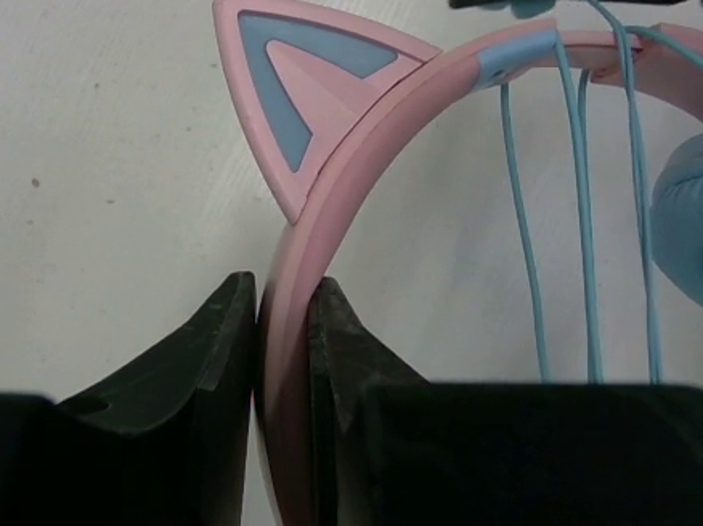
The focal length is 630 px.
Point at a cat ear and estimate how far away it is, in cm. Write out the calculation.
Pixel: (307, 68)
Endpoints: (213, 6), (353, 126)
Span in the image = √((353 − 213)² + (126 − 6)²) = 184 px
True span ≈ 3.9 cm
Depth = focal length × true span ÷ span in the image = 630 × 3.9 ÷ 184 = 13.4 cm
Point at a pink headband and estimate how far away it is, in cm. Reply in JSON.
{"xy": [360, 119], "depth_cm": 13.5}
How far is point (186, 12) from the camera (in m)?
0.396
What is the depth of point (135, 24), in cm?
39.2
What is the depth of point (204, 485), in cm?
7.4
